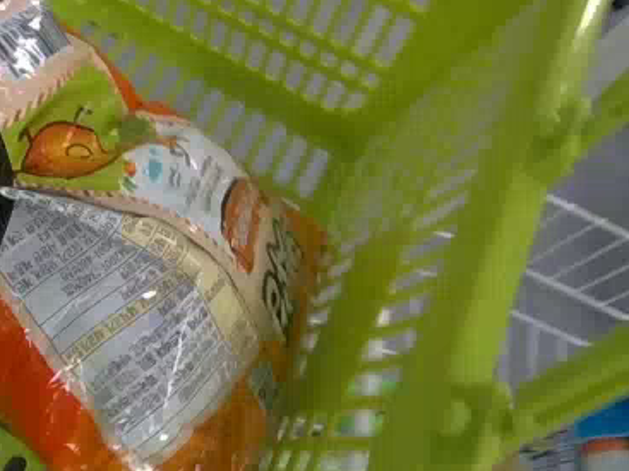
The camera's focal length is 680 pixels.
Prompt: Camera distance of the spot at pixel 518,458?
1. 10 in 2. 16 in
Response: 2

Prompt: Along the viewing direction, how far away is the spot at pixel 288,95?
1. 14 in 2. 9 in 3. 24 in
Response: 1

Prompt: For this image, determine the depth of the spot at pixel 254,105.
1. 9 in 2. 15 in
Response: 2

